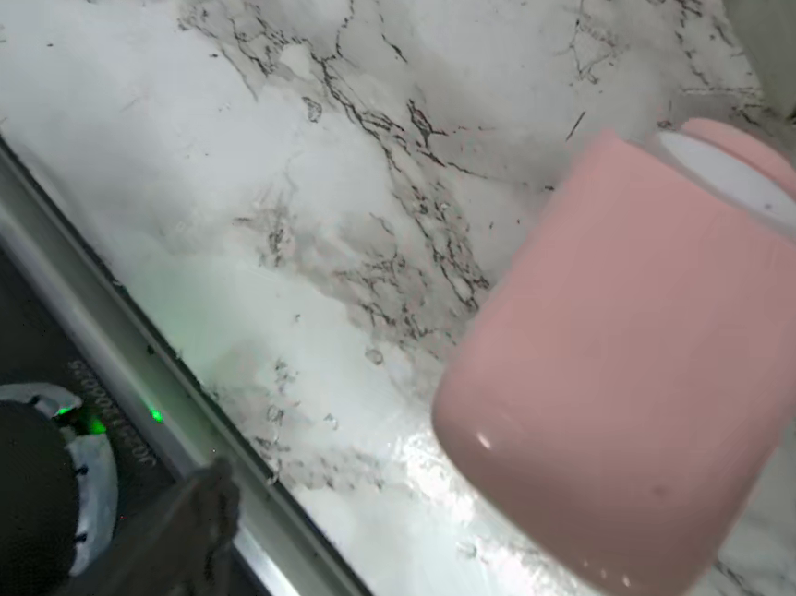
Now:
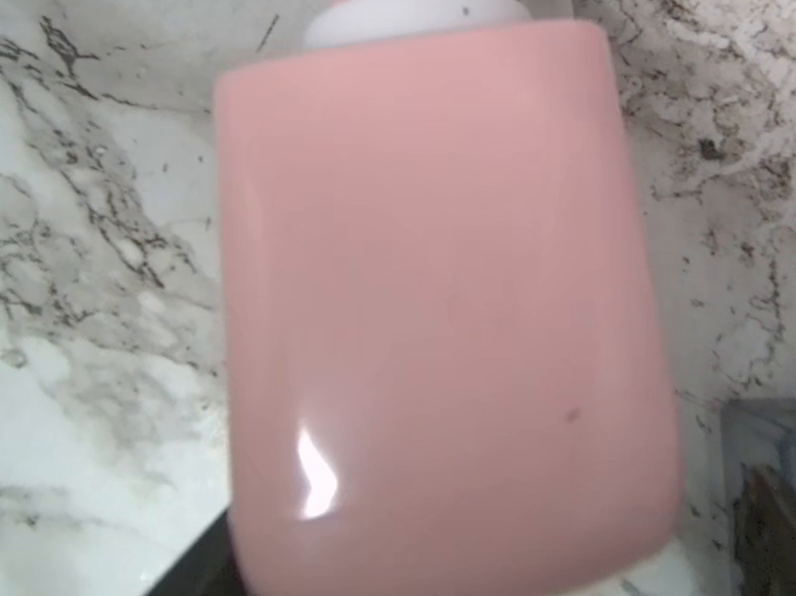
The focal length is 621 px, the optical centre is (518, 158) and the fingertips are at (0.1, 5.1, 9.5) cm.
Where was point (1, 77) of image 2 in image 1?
[378, 143]
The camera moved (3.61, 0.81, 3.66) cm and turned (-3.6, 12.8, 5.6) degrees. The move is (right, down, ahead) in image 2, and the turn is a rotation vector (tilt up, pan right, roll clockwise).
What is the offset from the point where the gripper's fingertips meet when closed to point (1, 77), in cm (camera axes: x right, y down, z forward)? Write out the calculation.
Match in image 1: (378, 143)
Lens distortion: small
With the camera's turn undone = (378, 143) rotated by (3.6, -12.8, -5.6) degrees = (218, 123)
Parallax in x = 218 - 1 = 217 px
Pixels from centre = 218 - 518 = -300 px
Depth = (focal length * move right - pixels from centre * move ahead) / parallax = (621 * 3.61 - (-300) * 3.66) / 217 = (2241.81 - (-1098)) / 217 = 3339.81 / 217 = 15.4 cm
Right of the camera: about -12.9 cm
Down from the camera: about -1.8 cm
Offset = (right, down, depth) - fingertips = (-12.9, -1.8, 15.4) - (0.1, 5.1, 9.5) = (-13.0, -6.9, 5.9) cm
Is that point where the fingertips would close? no
